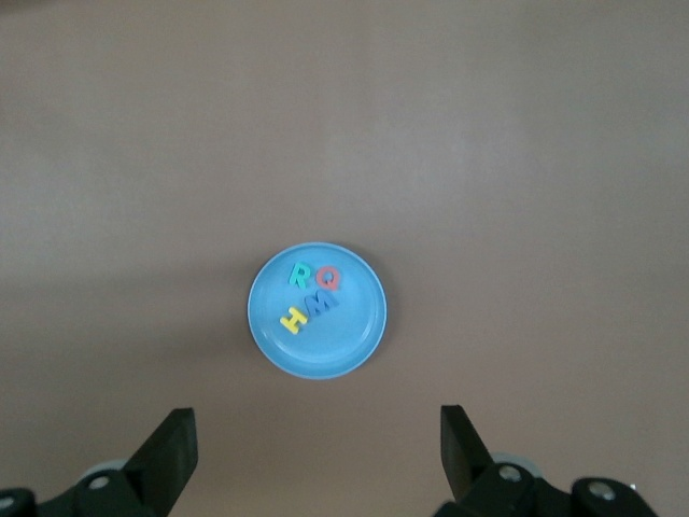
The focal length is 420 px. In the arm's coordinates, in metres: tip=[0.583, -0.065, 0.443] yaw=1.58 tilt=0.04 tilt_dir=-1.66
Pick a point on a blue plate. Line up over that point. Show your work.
Blue plate: pixel (317, 298)
Where the gripper would land: (348, 267)
Gap right in the image ≈ -0.047 m
Gap up in the image ≈ -0.045 m
Image right, in the arm's axes = (cos(yaw), sin(yaw)) = (cos(1.58), sin(1.58)) = (-0.009, 1.000)
Image up, in the arm's axes = (-sin(yaw), cos(yaw)) = (-1.000, -0.009)
Move = gap right × image right + gap up × image up = -0.047 × (-0.009, 1.000) + (-0.045) × (-1.000, -0.009) = (0.045, -0.047) m
Goal = tip + move = (0.583, -0.065) + (0.045, -0.047) = (0.628, -0.112) m
Distance to move = √(0.045² + (-0.047)²) = 0.065 m
Lined up to begin with (within 0.02 m)? 0.065 ≥ 0.02, so no
